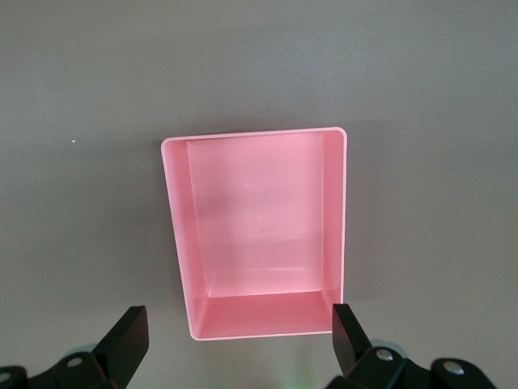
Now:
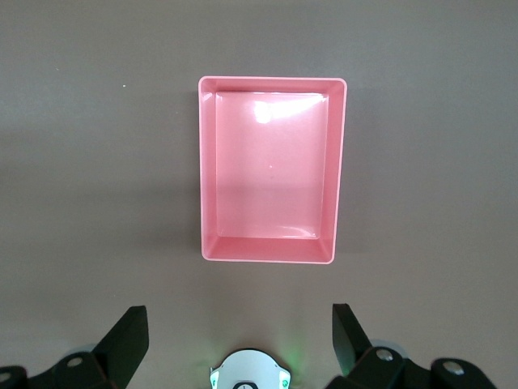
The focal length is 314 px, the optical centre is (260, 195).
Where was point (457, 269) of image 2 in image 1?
[475, 306]
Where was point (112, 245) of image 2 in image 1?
[89, 316]
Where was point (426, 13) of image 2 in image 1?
[436, 25]
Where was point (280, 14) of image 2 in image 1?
[256, 39]
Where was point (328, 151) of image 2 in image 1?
[326, 199]
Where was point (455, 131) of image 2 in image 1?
[471, 162]
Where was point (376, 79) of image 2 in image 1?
[378, 109]
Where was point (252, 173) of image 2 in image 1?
[240, 228]
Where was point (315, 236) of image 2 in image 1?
[317, 287]
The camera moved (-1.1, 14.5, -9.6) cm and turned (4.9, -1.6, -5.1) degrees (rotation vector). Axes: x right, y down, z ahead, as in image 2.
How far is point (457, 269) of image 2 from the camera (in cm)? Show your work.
In image 1: (475, 306)
Lens distortion: small
Corrected for the turn = (475, 306) rotated by (-4.9, 1.6, 5.1) degrees = (484, 360)
Parallax in y = 360 − 269 = 91 px
Pixels from centre = 360 − 195 = 165 px
Depth = (focal length × move down − pixels from centre × move ahead) ÷ parallax = (314 × 14.5 − 165 × (-9.6)) ÷ 91 = (4553 − (-1584)) ÷ 91 = 6137 ÷ 91 = 67.4 cm
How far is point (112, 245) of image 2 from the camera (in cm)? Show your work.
In image 1: (89, 316)
Lens distortion: small
Corrected for the turn = (89, 316) rotated by (-4.9, 1.6, 5.1) degrees = (83, 330)
Parallax in y = 330 − 245 = 85 px
Pixels from centre = 330 − 195 = 135 px
Depth = (focal length × move down − pixels from centre × move ahead) ÷ parallax = (314 × 14.5 − 135 × (-9.6)) ÷ 85 = (4553 − (-1296)) ÷ 85 = 5849 ÷ 85 = 68.8 cm
